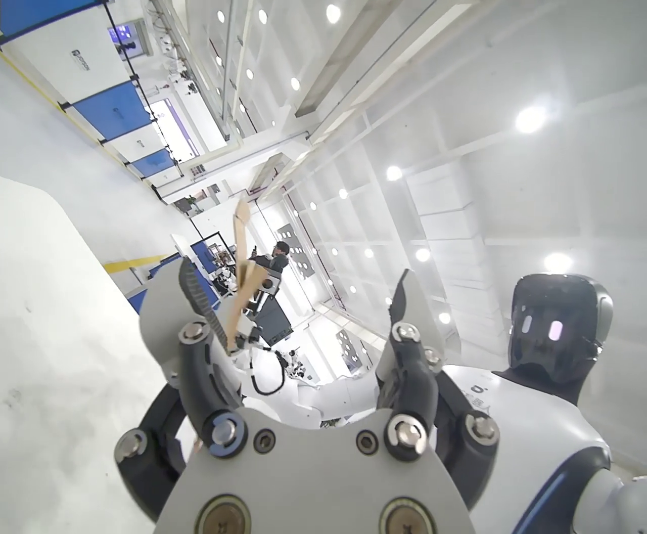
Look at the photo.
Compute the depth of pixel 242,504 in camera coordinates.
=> 0.05 m.
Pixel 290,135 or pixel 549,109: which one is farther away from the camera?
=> Pixel 290,135.
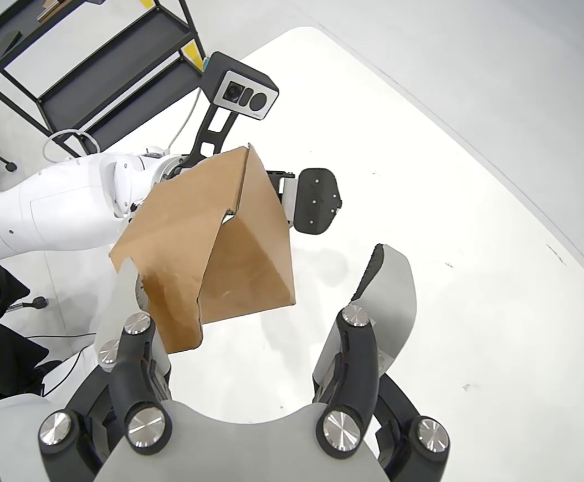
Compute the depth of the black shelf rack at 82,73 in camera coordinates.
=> 1.03 m.
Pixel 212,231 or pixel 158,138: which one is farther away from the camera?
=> Pixel 158,138.
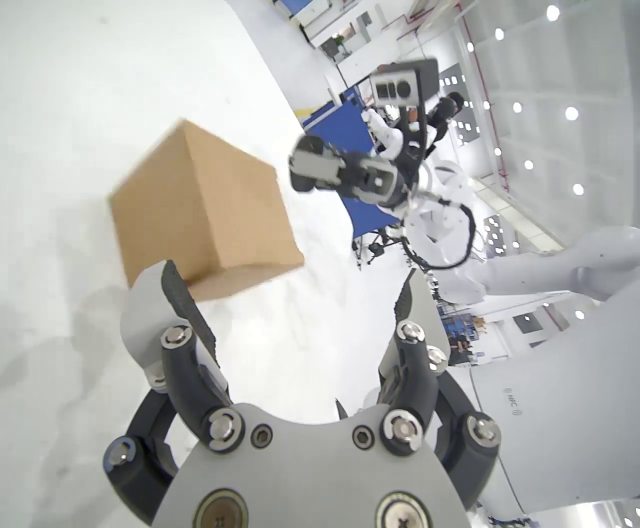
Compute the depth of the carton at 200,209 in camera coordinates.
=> 0.11 m.
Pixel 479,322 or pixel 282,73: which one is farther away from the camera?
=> Pixel 479,322.
